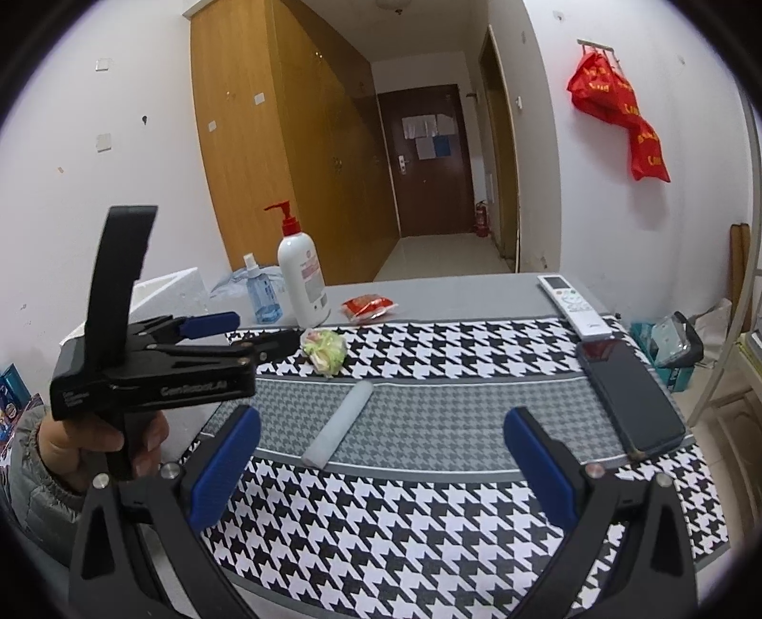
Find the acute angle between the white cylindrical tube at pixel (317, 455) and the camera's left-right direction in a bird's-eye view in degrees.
64
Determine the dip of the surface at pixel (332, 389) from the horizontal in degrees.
0
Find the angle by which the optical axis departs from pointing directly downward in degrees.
63
